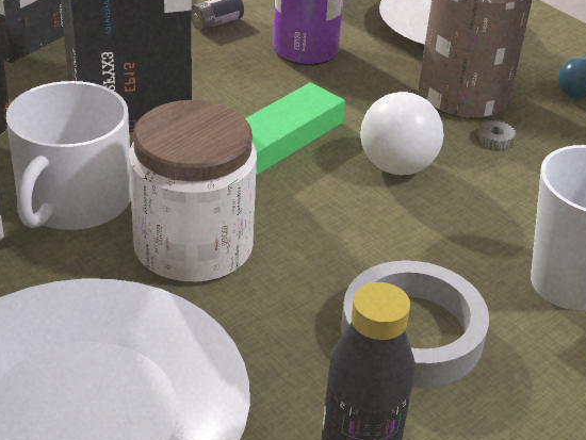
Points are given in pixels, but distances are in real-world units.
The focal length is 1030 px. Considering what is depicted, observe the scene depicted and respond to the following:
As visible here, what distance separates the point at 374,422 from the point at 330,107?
404 mm

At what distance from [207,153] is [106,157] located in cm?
10.7

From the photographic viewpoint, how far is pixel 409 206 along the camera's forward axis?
84.6cm

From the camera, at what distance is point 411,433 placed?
66.3 centimetres

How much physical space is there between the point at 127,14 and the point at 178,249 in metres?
0.217

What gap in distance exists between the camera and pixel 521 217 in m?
0.842

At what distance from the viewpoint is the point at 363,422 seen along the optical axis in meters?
0.565

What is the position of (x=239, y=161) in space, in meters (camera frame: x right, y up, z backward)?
(-0.037, 0.040, -0.710)

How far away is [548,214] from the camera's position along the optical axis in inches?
28.33

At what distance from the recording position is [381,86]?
0.988 metres

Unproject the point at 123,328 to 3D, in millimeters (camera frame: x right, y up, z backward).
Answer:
(-115, -74, -710)

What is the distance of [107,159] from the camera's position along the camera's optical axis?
2.541ft

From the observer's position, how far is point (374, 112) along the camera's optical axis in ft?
2.778

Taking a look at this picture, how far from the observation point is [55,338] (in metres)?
0.703

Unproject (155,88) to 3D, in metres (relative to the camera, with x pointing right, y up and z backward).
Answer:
(-0.118, 0.112, -0.885)
